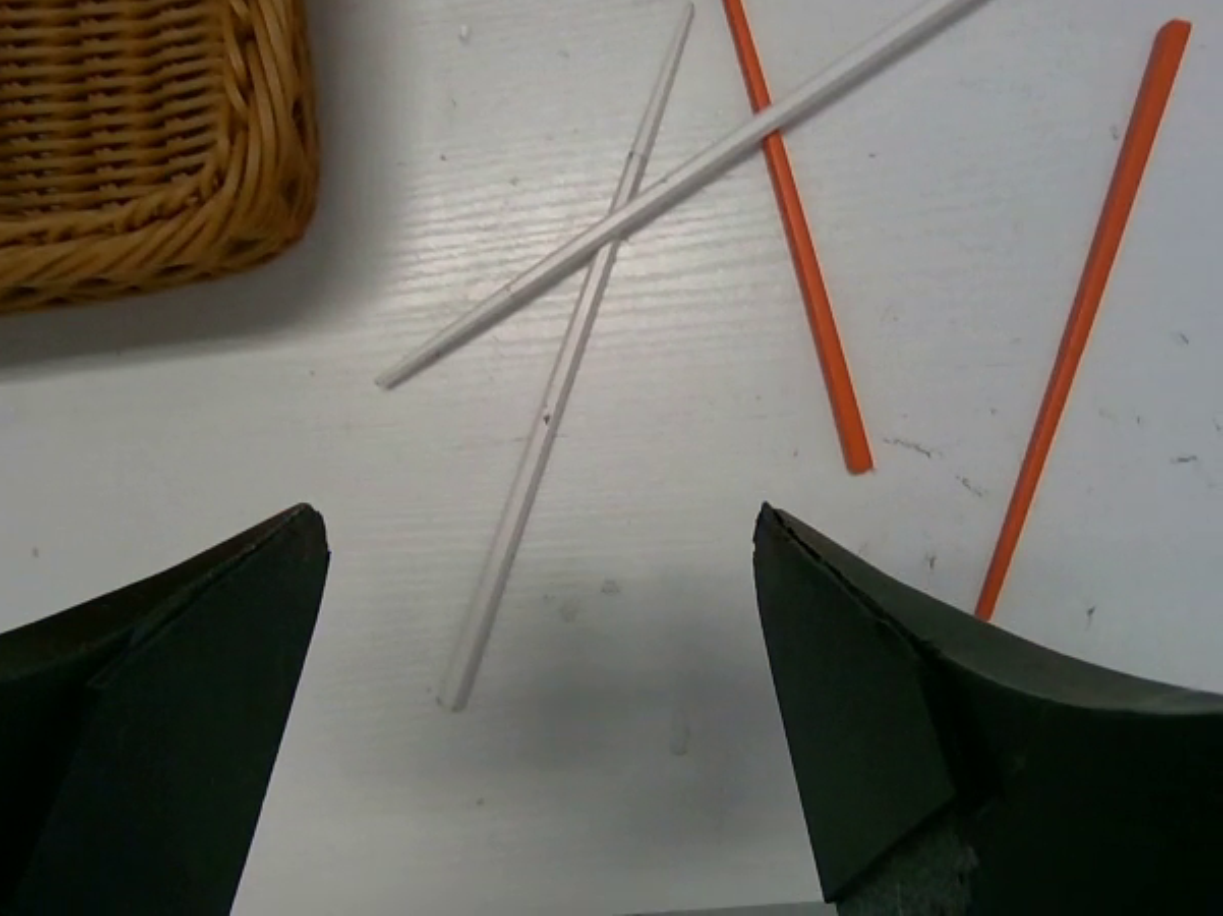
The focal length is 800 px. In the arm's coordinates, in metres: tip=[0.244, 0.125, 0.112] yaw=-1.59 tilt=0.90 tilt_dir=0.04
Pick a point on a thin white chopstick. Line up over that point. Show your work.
Thin white chopstick: pixel (471, 646)
Where the gripper would land: (576, 494)
Gap right in the image: about -0.033 m
Gap up in the image: about -0.049 m
Image right, in the arm's axes = (cos(yaw), sin(yaw)) = (cos(-1.59), sin(-1.59)) = (-0.019, -1.000)
Image up, in the arm's axes = (-sin(yaw), cos(yaw)) = (1.000, -0.019)
Move = gap right * image right + gap up * image up = -0.033 * (-0.019, -1.000) + (-0.049) * (1.000, -0.019) = (-0.048, 0.034) m
Target = tip + move = (0.244, 0.125) + (-0.048, 0.034) = (0.196, 0.159) m
Distance to move = sqrt((-0.048)^2 + 0.034^2) = 0.059 m
Lined up to begin with (within 0.02 m)? 0.059 >= 0.02, so no
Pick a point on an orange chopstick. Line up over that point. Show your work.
Orange chopstick: pixel (1171, 41)
Where the gripper would land: (576, 494)
Gap right in the image: about 0.177 m
Gap up in the image: about 0.136 m
Image right, in the arm's axes = (cos(yaw), sin(yaw)) = (cos(-1.59), sin(-1.59)) = (-0.019, -1.000)
Image up, in the arm's axes = (-sin(yaw), cos(yaw)) = (1.000, -0.019)
Move = gap right * image right + gap up * image up = 0.177 * (-0.019, -1.000) + 0.136 * (1.000, -0.019) = (0.133, -0.180) m
Target = tip + move = (0.244, 0.125) + (0.133, -0.180) = (0.377, -0.055) m
Distance to move = sqrt(0.133^2 + (-0.180)^2) = 0.224 m
Lined up to begin with (within 0.02 m)? 0.224 >= 0.02, so no
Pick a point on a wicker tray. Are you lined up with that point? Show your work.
Wicker tray: pixel (117, 96)
Where the gripper would land: (576, 494)
Gap right in the image: about -0.143 m
Gap up in the image: about 0.124 m
Image right, in the arm's axes = (cos(yaw), sin(yaw)) = (cos(-1.59), sin(-1.59)) = (-0.019, -1.000)
Image up, in the arm's axes = (-sin(yaw), cos(yaw)) = (1.000, -0.019)
Move = gap right * image right + gap up * image up = -0.143 * (-0.019, -1.000) + 0.124 * (1.000, -0.019) = (0.127, 0.141) m
Target = tip + move = (0.244, 0.125) + (0.127, 0.141) = (0.371, 0.266) m
Distance to move = sqrt(0.127^2 + 0.141^2) = 0.190 m
Lined up (within 0.02 m)? 0.190 >= 0.02, so no
